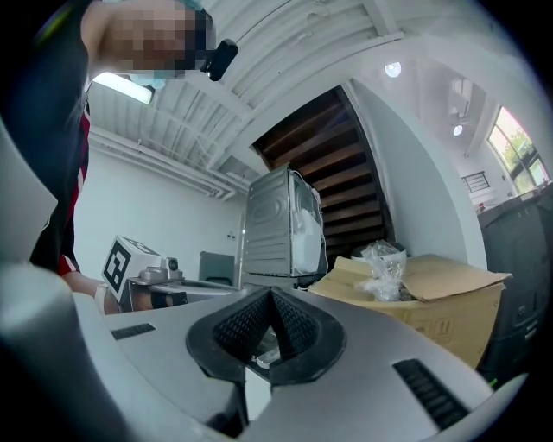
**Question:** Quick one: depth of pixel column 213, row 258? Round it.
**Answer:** 7 feet.

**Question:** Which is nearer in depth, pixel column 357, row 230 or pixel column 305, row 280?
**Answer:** Pixel column 305, row 280.

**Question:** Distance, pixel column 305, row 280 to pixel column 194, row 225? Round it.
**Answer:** 7 feet.

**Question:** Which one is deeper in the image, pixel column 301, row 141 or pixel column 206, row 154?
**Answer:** Pixel column 206, row 154.

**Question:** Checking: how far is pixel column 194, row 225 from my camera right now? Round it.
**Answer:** 7 feet.

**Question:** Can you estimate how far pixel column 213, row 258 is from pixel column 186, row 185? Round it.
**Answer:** 5 feet.

